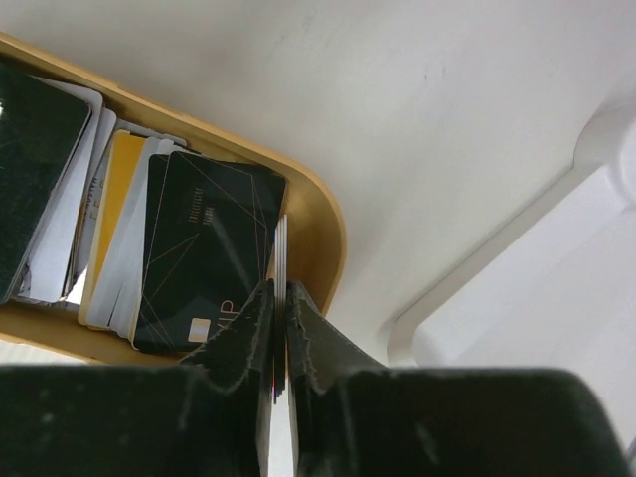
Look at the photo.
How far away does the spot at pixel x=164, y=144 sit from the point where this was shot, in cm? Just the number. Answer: 17.2
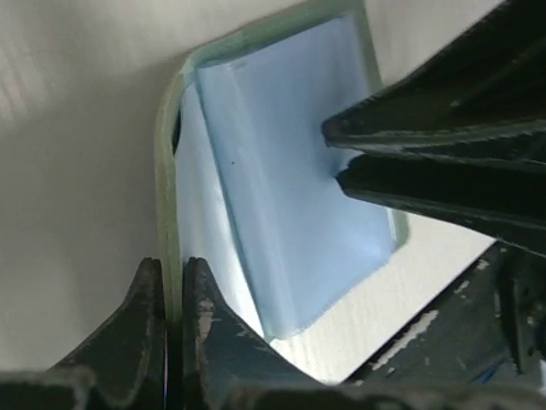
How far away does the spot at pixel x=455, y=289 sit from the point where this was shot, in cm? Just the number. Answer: 28.3
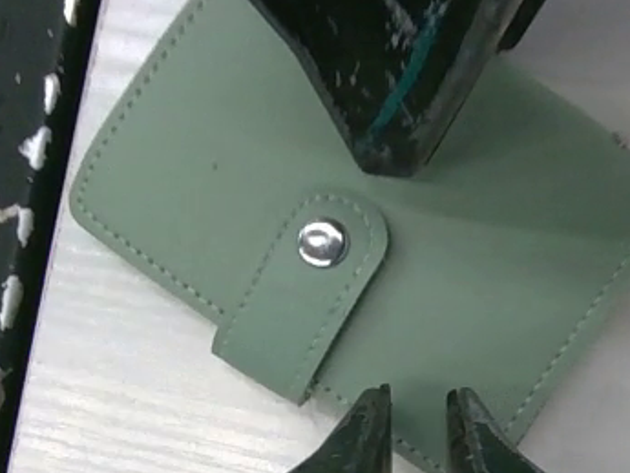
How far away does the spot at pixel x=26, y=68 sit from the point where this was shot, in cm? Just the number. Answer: 18.6
